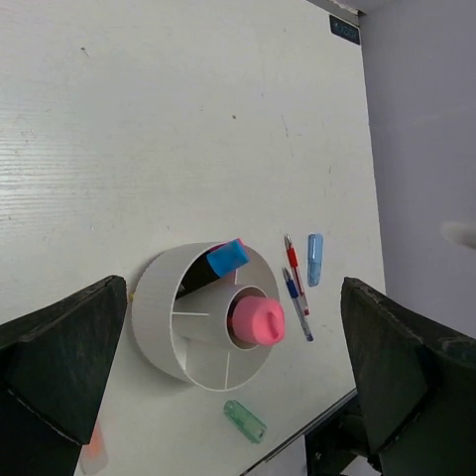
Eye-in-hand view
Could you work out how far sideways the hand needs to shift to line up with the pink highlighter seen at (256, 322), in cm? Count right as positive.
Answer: +1.4
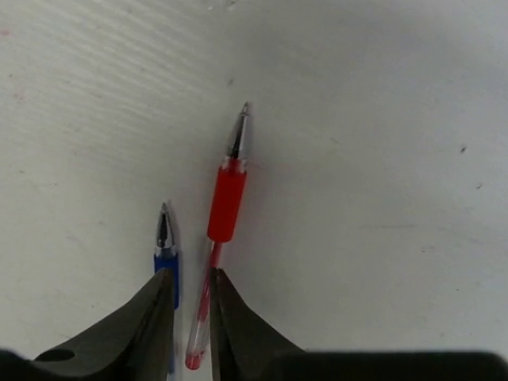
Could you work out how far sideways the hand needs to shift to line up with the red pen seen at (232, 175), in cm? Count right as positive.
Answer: +1.4
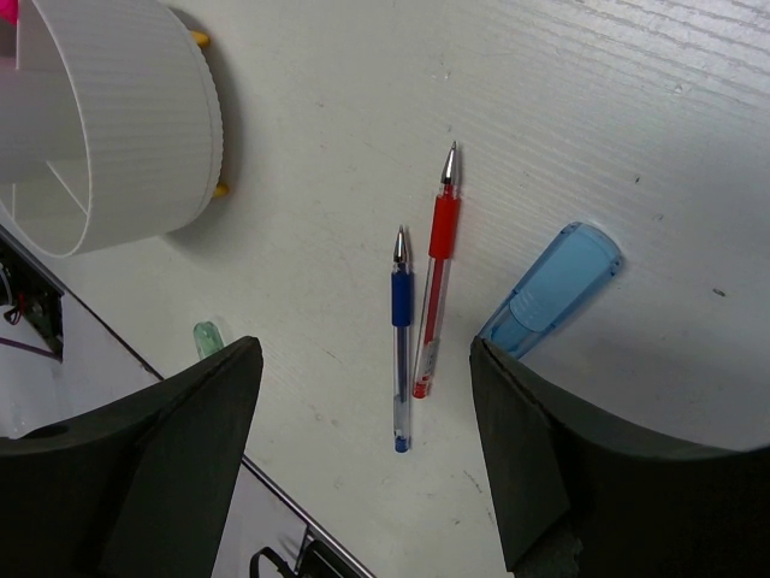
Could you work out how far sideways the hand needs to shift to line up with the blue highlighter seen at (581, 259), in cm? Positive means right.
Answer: +8.4
